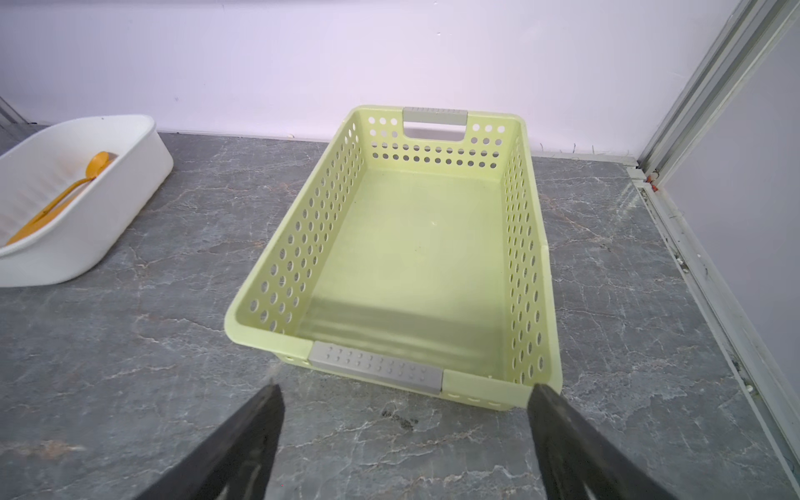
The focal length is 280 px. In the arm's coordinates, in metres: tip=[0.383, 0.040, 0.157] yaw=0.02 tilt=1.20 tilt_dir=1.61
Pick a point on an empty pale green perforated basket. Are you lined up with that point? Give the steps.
Empty pale green perforated basket: pixel (299, 259)
Spot straight below the gripper: (412, 458)
Gap right in the image ~ -0.096 m
Gap up in the image ~ 0.133 m
Image right, in the arm's axes = (cos(yaw), sin(yaw)) = (cos(0.02), sin(0.02)) = (1.000, 0.020)
Image up, in the arm's axes = (-sin(yaw), cos(yaw)) = (-0.020, 1.000)
Move = gap right * image right + gap up * image up = -0.096 * (1.000, 0.020) + 0.133 * (-0.020, 1.000) = (-0.099, 0.131) m
New position = tip + move = (0.383, 0.040) + (-0.099, 0.131) = (0.284, 0.171) m
Length of the move = sqrt((-0.099)**2 + 0.131**2) = 0.164 m
Lined up (within 0.02 m)? 0.164 >= 0.02, so no
